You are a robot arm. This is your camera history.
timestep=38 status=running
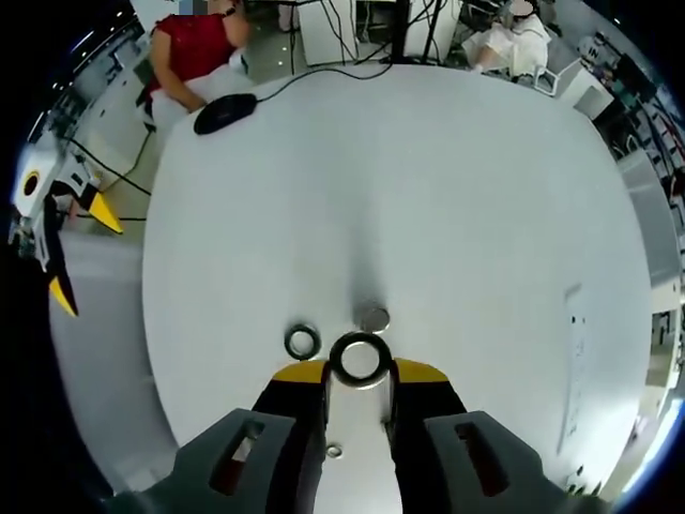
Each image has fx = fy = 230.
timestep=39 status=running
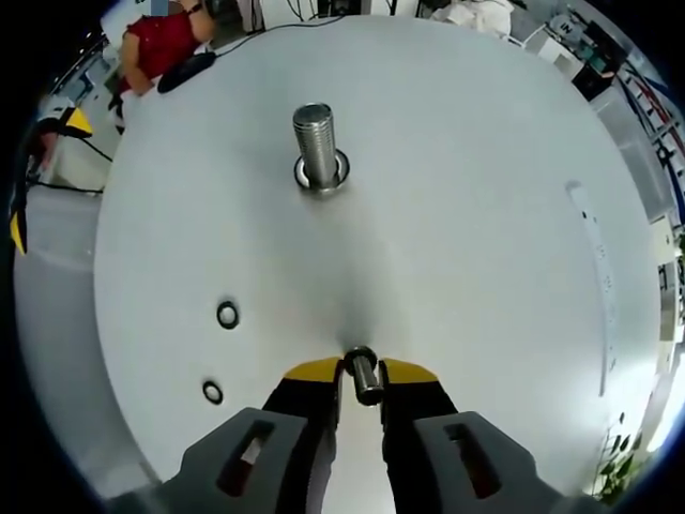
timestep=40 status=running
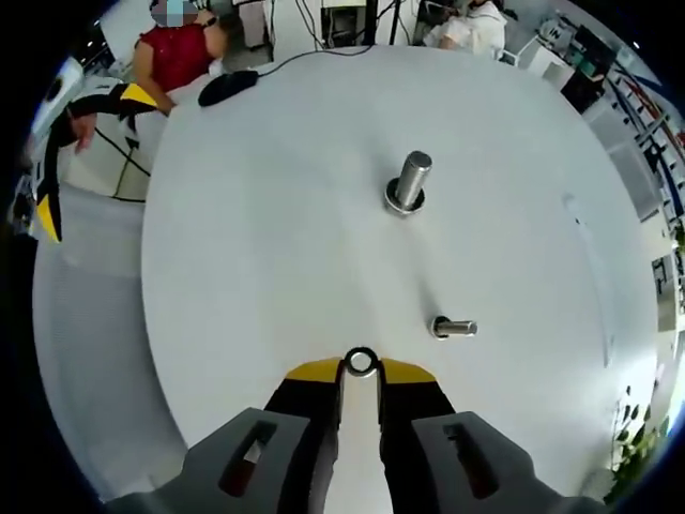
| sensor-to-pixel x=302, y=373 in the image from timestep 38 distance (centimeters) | 8.7 |
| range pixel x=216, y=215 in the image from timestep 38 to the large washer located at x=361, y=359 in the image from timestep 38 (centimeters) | 22.8 |
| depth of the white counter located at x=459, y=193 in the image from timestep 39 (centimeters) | 15.6 |
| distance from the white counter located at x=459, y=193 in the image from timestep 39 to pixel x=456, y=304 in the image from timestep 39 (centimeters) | 8.4 |
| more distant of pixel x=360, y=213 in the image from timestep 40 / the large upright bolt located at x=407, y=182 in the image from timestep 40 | pixel x=360, y=213 in the image from timestep 40 |
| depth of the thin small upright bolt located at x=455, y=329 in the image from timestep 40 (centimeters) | 14.2 |
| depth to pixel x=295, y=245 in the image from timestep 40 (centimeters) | 19.7 |
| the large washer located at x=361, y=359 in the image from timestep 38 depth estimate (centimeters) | 20.1 |
